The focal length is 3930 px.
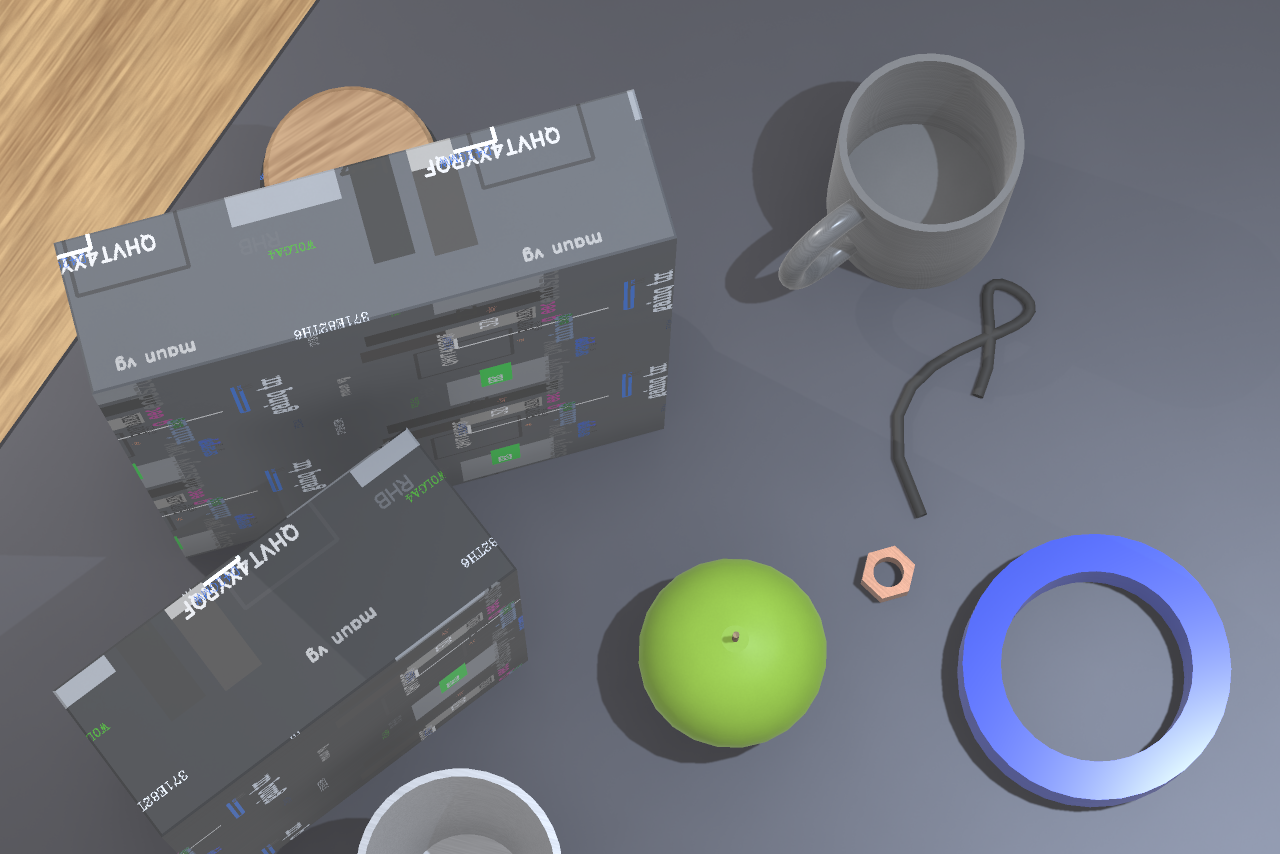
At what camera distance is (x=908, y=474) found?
158.9 cm

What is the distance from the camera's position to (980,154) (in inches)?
63.57

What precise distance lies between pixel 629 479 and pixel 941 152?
188mm

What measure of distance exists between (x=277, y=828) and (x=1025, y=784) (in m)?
0.296

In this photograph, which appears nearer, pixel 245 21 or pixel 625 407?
pixel 625 407

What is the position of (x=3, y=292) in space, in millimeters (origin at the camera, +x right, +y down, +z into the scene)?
(-400, -85, 2472)

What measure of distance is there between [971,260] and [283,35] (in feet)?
3.292

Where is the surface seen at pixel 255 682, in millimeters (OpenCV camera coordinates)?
(-134, 89, 1365)

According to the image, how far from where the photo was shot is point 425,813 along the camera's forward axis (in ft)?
4.952

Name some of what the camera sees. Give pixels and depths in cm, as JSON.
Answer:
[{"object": "nut", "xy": [894, 558], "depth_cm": 157.6}]

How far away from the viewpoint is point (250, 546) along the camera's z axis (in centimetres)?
137.6

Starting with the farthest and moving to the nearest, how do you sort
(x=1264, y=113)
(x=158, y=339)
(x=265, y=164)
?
(x=1264, y=113)
(x=265, y=164)
(x=158, y=339)

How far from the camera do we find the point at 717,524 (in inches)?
62.53

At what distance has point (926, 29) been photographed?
64.32 inches

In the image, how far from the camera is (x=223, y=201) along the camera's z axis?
51.43 inches

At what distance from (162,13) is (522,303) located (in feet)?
4.031

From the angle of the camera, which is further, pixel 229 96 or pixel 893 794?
pixel 229 96

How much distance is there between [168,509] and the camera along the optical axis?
1.488 meters
